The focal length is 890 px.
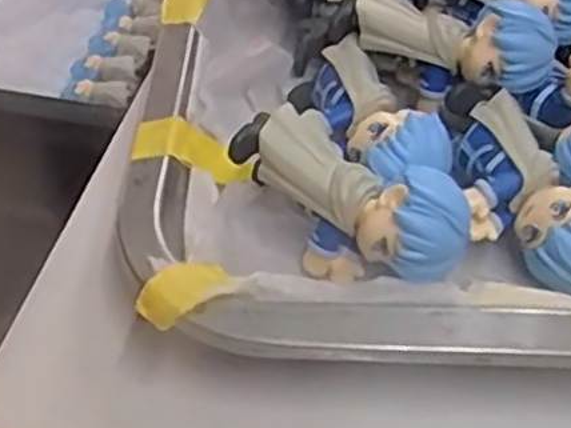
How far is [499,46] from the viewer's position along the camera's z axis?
24.4 cm

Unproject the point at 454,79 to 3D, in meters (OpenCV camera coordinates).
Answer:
(0.049, -0.040, 0.258)

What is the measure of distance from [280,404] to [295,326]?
2.4cm

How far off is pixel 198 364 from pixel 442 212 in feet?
0.23

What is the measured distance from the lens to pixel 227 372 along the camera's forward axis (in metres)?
0.22

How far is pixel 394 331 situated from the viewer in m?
0.20

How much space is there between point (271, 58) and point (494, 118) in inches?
2.92

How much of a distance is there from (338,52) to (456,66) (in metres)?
0.04

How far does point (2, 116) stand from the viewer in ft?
1.93

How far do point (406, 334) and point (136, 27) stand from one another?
54.4 cm

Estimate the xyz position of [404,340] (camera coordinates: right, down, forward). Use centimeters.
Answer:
(2.6, 2.7, 20.4)

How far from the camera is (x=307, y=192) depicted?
22.5 centimetres

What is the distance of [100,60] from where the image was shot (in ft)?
2.19

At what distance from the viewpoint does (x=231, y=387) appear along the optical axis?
0.22 m

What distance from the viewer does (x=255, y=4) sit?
33.1 centimetres

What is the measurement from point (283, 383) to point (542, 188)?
0.08 metres

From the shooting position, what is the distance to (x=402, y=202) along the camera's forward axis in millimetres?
214

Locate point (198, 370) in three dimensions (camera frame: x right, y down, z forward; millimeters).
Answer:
(-22, 37, 222)
